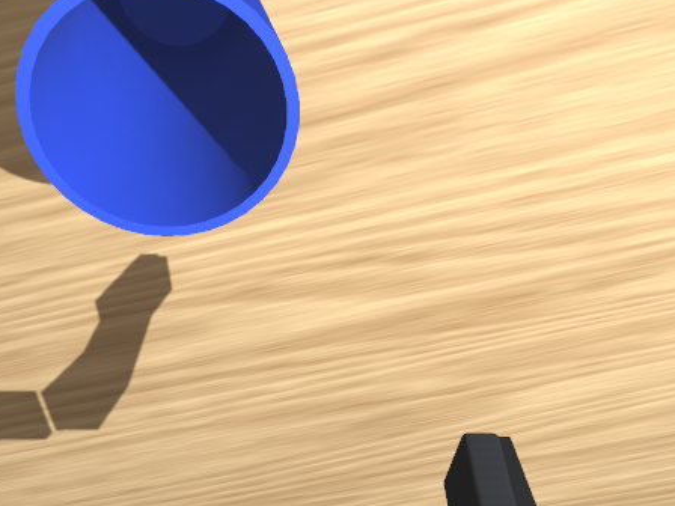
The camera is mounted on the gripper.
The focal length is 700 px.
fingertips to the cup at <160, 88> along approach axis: 14 centimetres
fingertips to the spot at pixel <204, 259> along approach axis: 17 centimetres
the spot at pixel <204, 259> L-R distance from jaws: left: 2 centimetres
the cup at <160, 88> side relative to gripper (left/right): left
